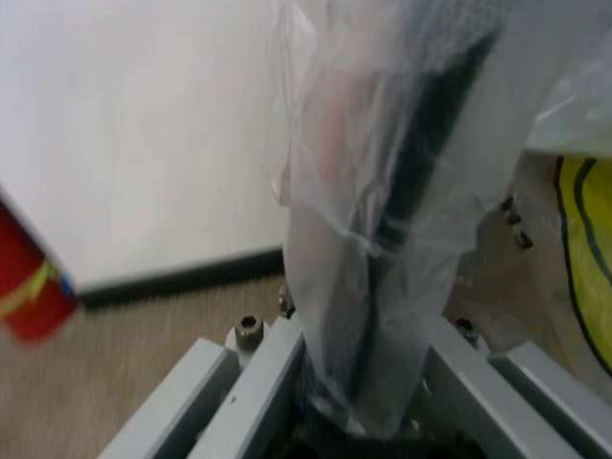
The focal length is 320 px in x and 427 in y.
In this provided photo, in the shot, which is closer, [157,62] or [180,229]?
[157,62]

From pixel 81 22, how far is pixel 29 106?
12.8 cm

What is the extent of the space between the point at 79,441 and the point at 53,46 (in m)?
0.402

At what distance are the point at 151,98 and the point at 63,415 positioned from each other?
38.8cm

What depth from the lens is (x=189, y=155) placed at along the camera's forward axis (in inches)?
18.18

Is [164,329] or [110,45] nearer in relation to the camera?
[110,45]

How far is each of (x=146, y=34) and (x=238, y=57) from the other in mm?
110

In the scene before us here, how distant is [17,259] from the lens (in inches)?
20.99

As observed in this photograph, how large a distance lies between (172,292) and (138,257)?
0.249 ft

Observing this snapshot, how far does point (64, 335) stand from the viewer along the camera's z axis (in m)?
0.581

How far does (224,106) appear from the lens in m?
0.427

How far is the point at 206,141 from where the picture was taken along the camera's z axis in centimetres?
45.1

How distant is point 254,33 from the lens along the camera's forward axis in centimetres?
38.3

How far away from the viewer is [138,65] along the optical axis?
39.8 centimetres

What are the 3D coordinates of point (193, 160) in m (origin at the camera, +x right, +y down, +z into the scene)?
(-0.165, -0.075, 0.466)

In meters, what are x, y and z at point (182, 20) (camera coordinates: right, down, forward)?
(-0.146, -0.185, 0.374)

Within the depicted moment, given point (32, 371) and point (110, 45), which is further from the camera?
point (32, 371)

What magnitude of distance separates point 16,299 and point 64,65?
351mm

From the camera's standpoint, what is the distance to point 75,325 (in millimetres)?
591

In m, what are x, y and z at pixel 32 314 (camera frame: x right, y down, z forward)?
(-0.491, 0.115, 0.568)

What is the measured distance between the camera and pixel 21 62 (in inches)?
15.43
